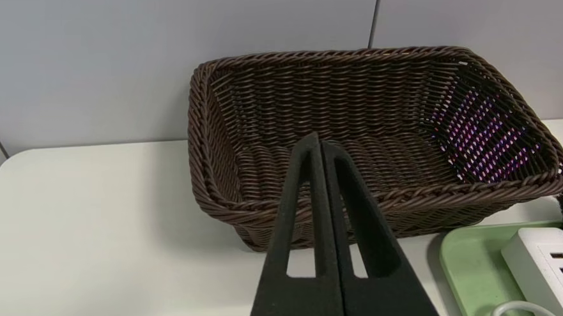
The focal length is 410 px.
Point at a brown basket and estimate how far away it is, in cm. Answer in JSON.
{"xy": [374, 124], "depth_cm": 46.9}
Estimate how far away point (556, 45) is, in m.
0.45
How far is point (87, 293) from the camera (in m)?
0.34
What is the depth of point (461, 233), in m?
0.38
